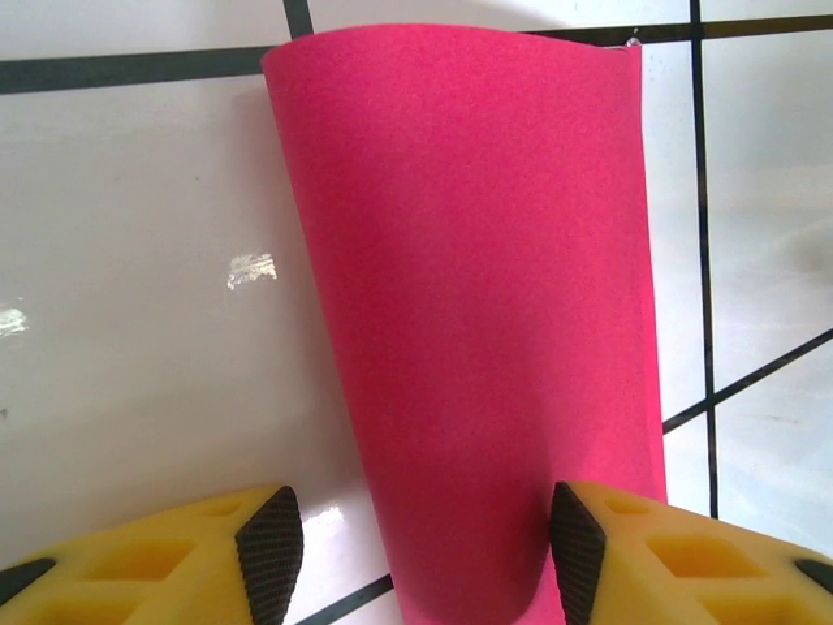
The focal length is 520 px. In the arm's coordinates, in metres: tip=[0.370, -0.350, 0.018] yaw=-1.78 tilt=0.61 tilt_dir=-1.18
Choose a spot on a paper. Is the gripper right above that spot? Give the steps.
Paper: at (482, 313)
Where the gripper would land: (421, 503)
Error right in the picture: about 0.005 m
Error up in the picture: about 0.036 m
Picture right, in the arm's axes = (cos(yaw), sin(yaw)) = (cos(-1.78), sin(-1.78)) = (-0.208, -0.978)
Picture up, in the arm's axes = (-sin(yaw), cos(yaw)) = (0.978, -0.208)
Move = error right * picture right + error up * picture up = 0.005 * (-0.208, -0.978) + 0.036 * (0.978, -0.208) = (0.034, -0.012) m
Target = tip + move = (0.370, -0.350) + (0.034, -0.012) = (0.404, -0.362) m
Length of the move = sqrt(0.034^2 + (-0.012)^2) = 0.036 m
Lined up (within 0.02 m)? 0.036 >= 0.02, so no
